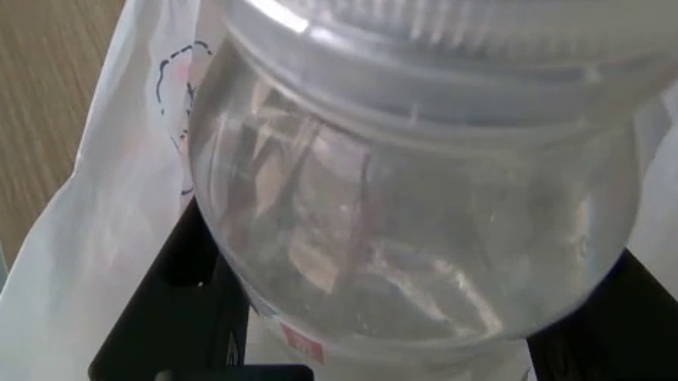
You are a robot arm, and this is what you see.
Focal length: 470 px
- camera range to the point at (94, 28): 27 cm
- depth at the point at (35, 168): 23 cm
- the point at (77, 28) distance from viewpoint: 27 cm
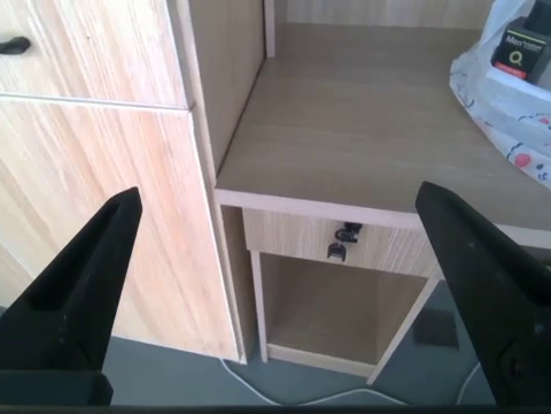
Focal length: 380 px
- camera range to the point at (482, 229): 11 cm
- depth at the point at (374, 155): 50 cm
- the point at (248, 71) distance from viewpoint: 57 cm
